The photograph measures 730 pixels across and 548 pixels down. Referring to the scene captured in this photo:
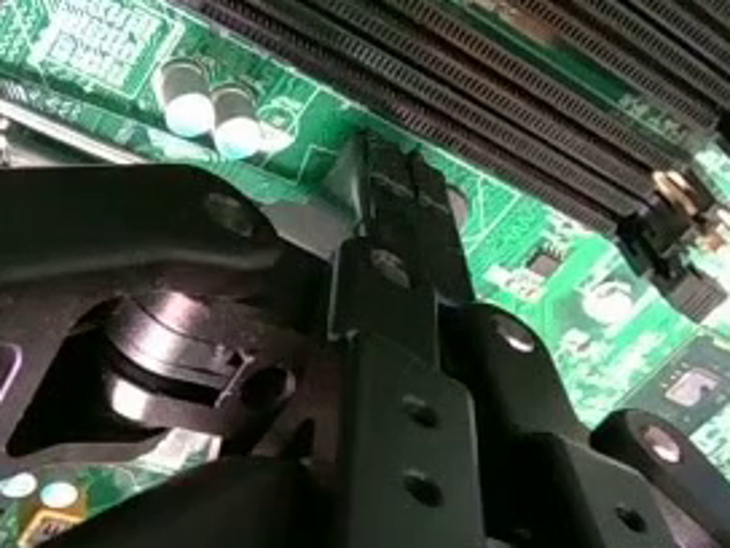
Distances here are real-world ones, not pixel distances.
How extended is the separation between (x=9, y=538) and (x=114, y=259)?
10.6 cm

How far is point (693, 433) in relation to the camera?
218mm

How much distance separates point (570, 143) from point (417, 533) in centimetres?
8.6

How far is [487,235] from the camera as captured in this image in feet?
0.562

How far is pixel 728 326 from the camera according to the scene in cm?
19.8

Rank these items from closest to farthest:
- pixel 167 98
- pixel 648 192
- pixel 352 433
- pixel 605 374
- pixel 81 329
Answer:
pixel 352 433 → pixel 81 329 → pixel 167 98 → pixel 648 192 → pixel 605 374

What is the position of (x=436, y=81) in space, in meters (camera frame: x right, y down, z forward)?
(0.009, -0.025, 0.144)

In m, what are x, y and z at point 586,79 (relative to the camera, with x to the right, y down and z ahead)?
(0.031, -0.027, 0.158)

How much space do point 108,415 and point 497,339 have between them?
0.157 feet

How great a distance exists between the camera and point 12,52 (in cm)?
13.4

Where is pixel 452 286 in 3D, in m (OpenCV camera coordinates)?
(0.011, 0.002, 0.140)

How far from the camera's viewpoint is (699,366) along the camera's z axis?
203mm

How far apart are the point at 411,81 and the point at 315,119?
0.049ft

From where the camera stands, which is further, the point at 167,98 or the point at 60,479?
the point at 60,479

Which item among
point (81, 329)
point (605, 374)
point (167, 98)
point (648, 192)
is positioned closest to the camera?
point (81, 329)

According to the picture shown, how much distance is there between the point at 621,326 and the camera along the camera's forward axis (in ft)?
0.628

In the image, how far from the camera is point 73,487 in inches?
7.16

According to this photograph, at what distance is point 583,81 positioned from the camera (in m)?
0.158

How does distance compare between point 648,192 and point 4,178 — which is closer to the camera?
point 4,178

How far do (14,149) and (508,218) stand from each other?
75 millimetres

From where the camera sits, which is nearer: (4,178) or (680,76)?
(4,178)

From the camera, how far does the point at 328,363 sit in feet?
0.352
